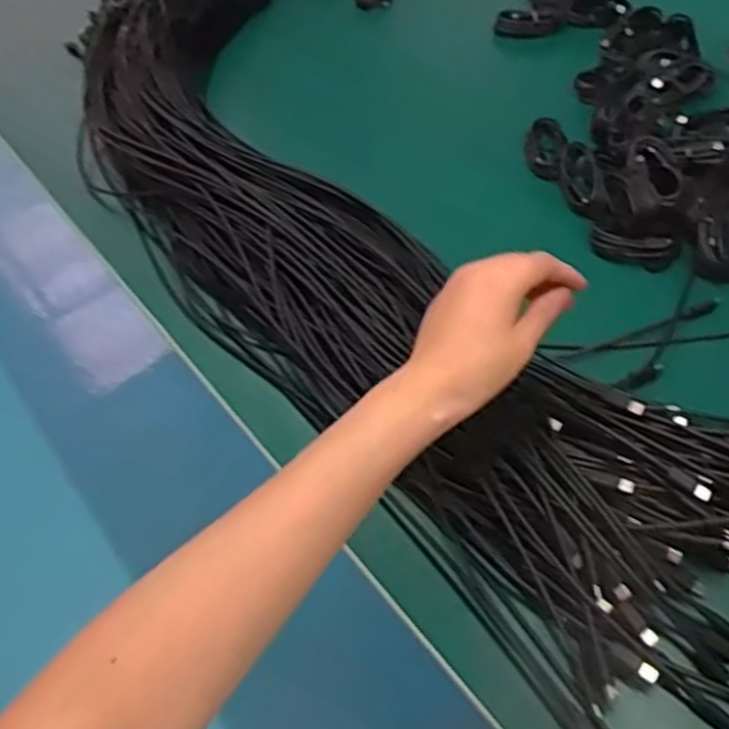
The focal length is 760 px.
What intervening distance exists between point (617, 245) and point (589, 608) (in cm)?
30.4

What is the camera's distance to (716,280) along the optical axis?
1.895 ft

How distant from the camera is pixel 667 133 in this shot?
0.663 m

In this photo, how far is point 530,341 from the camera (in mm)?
423

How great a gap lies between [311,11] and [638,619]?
0.809m

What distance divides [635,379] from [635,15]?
18.46 inches

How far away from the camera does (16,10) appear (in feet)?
4.239

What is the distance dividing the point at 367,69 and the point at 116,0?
345 mm

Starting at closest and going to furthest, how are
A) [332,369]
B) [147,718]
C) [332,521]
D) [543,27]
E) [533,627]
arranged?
[147,718], [332,521], [533,627], [332,369], [543,27]

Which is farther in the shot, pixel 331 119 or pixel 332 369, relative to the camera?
pixel 331 119

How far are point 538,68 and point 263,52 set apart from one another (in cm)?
32.6

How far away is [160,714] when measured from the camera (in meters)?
0.344

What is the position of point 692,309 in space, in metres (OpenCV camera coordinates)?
(0.259, -0.043, 0.568)

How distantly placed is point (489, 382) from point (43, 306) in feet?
8.050

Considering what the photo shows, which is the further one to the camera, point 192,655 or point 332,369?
point 332,369

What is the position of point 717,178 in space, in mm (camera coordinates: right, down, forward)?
(308, -161, 617)

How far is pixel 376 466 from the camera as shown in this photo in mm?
394

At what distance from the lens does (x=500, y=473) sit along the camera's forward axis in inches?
18.97

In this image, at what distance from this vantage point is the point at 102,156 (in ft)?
2.710

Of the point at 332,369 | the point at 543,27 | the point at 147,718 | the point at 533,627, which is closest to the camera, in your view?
the point at 147,718

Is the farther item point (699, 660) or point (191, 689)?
point (699, 660)

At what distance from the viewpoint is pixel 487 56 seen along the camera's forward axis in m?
0.852

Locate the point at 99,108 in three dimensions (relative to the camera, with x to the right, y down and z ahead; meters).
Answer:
(-0.278, -0.274, 0.830)
